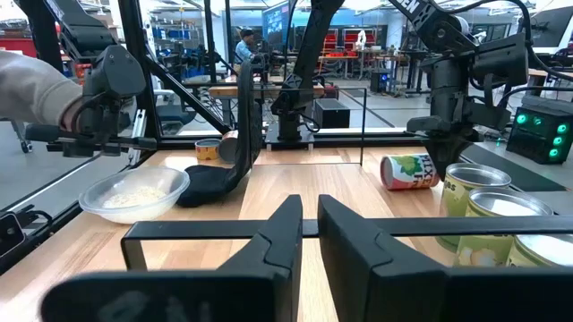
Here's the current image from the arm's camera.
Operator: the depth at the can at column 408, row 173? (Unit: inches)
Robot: 20.0 in
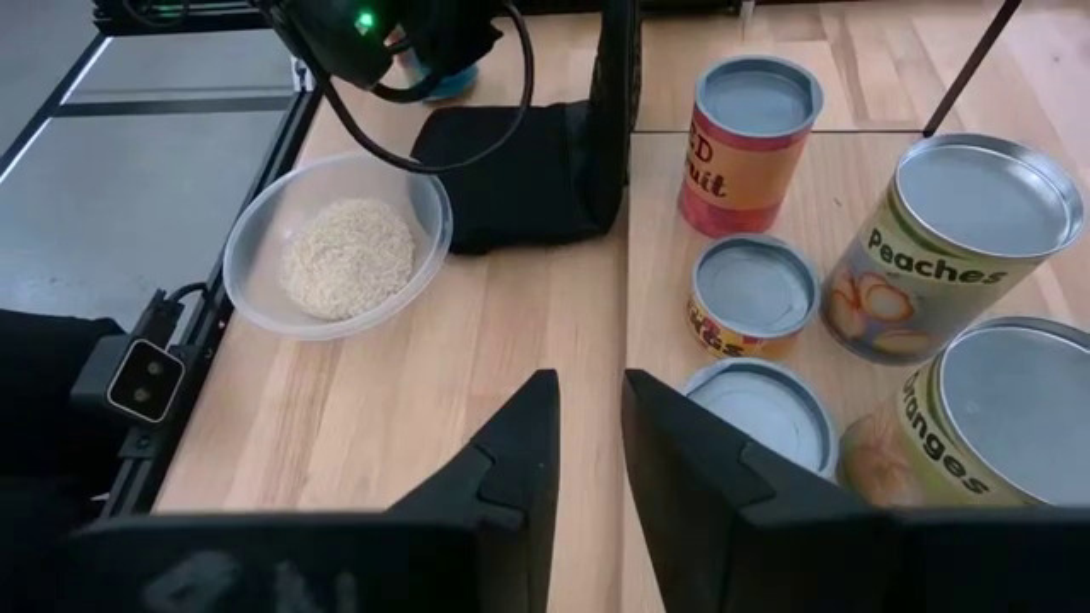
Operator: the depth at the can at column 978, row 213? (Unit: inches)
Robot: 8.7 in
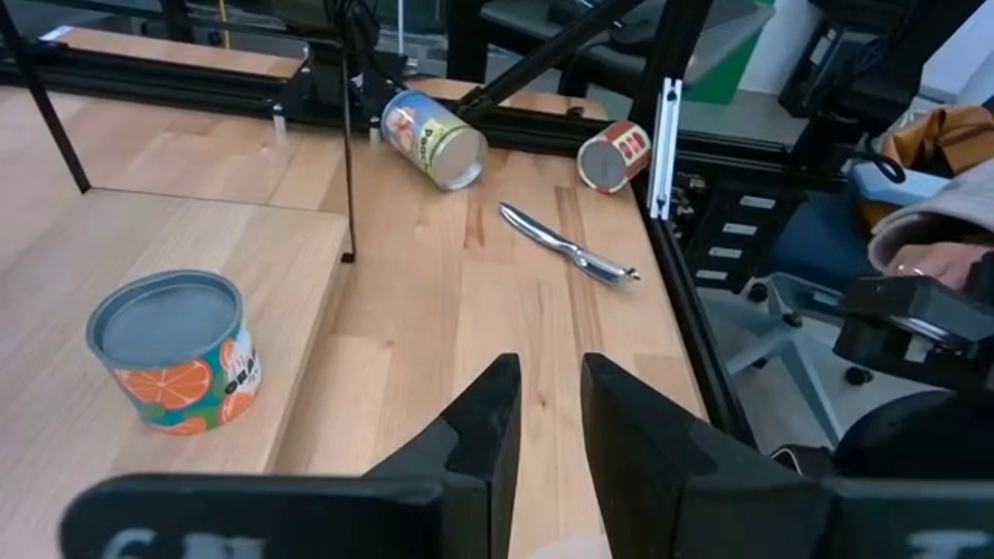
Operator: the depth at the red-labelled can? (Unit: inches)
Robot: 21.1 in
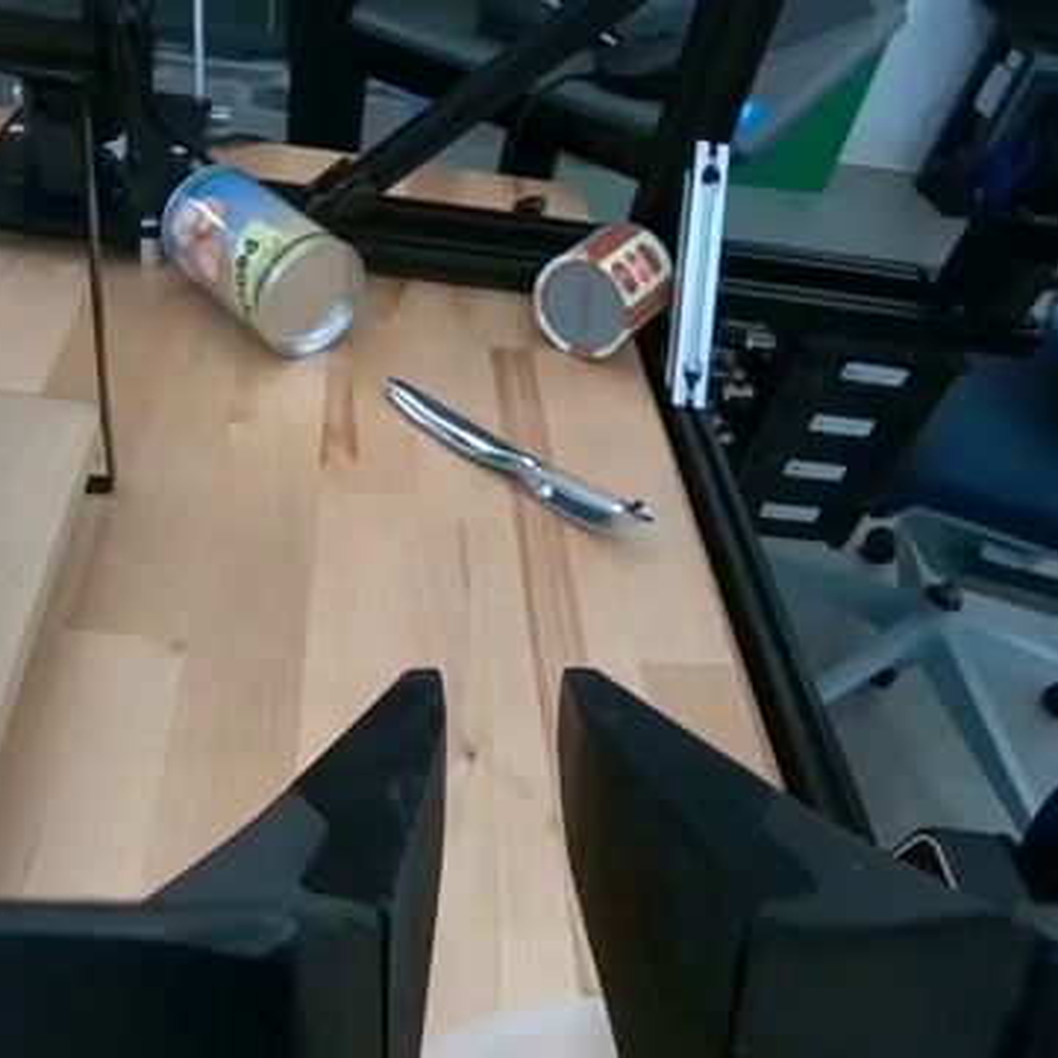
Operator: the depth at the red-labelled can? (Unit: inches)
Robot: 21.1 in
